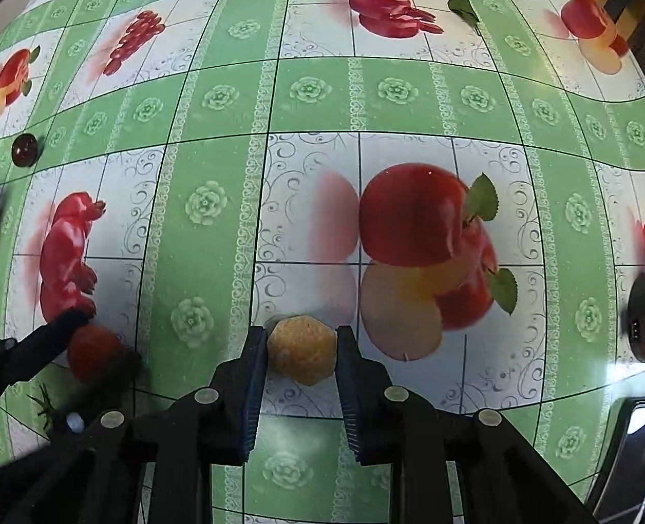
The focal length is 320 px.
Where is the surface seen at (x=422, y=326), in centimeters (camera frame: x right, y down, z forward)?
(4.4, 2.8, 13.1)

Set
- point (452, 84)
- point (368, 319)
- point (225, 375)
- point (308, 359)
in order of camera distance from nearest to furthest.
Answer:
point (225, 375)
point (308, 359)
point (368, 319)
point (452, 84)

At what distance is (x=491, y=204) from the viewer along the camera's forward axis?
14.0 centimetres

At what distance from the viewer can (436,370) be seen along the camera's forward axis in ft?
0.417

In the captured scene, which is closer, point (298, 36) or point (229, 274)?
point (229, 274)

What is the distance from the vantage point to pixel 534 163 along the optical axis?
0.468ft

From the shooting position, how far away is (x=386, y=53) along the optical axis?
0.162 meters

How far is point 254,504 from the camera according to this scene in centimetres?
11.7

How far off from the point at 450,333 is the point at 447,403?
3.2cm

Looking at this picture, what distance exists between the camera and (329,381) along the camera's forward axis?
12.9 centimetres

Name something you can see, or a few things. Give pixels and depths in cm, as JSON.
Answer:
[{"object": "tan round fruit", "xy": [300, 349], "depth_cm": 11.2}]

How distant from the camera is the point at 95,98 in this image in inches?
6.82

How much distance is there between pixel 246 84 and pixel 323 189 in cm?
8.5

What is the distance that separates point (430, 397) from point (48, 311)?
0.222 m

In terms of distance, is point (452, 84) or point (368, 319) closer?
point (368, 319)

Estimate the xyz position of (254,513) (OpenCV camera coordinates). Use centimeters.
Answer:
(-3.0, 12.4, 11.6)

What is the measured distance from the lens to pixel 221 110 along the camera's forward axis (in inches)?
6.26

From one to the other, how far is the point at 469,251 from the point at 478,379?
0.193ft
